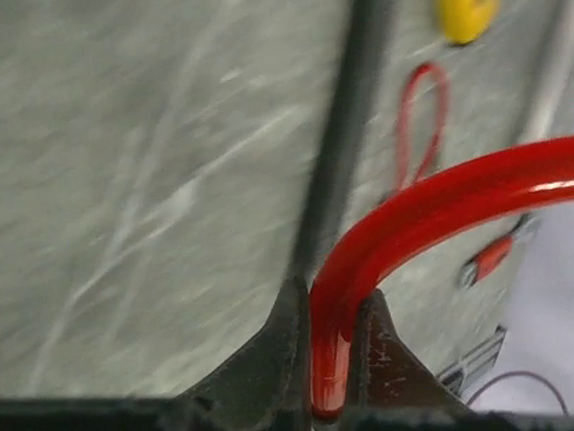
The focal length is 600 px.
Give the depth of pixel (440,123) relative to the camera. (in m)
0.480 m.

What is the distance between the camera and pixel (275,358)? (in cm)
9.5 cm.

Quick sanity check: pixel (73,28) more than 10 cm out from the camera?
Yes.

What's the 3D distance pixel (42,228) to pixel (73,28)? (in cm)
7.7 cm.

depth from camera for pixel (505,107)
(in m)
0.585 m.

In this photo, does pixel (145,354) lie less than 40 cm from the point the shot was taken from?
Yes.

